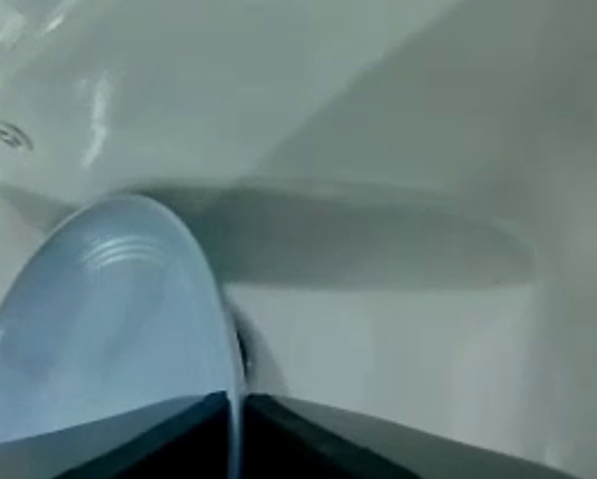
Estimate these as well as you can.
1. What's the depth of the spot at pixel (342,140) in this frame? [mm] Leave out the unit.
115
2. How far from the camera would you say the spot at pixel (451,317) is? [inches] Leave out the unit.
5.7
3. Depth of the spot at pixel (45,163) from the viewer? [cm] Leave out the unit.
17.7
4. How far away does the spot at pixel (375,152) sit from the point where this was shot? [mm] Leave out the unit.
115
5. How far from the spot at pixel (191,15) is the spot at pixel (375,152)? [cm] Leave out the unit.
7.1
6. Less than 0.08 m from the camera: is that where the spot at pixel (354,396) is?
No
